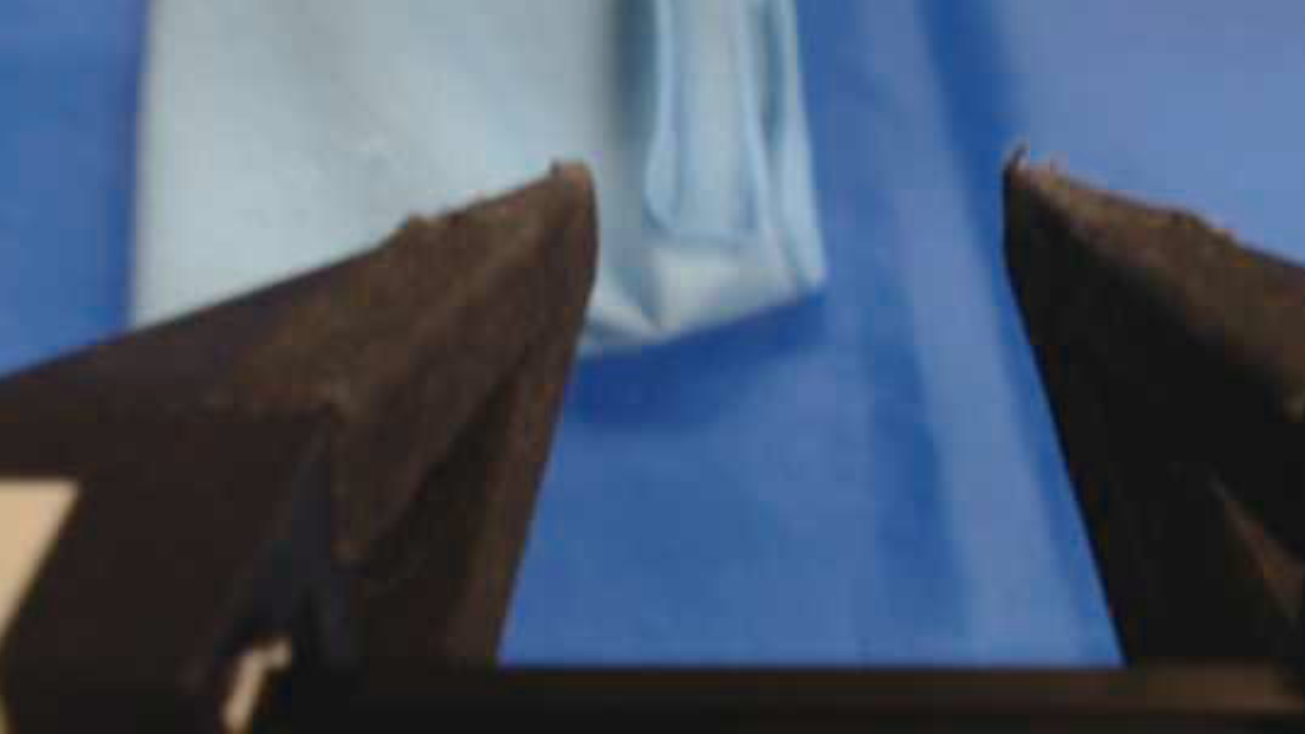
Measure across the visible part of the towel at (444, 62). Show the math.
Physical size: about 14.4 cm
Edge pixels: (145, 84), (794, 38)
Size in the image = sqrt((794 - 145)^2 + (84 - 38)^2) = 651 px
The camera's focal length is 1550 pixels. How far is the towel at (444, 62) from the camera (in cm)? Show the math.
Depth = focal length * physical size / size in the image = 1550 * 14.4 / 651 = 34.3 cm
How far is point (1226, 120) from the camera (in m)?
0.345
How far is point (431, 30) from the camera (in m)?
0.336
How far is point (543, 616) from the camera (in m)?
0.305
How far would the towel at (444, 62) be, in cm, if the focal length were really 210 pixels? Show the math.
Depth = focal length * physical size / size in the image = 210 * 14.4 / 651 = 4.6 cm
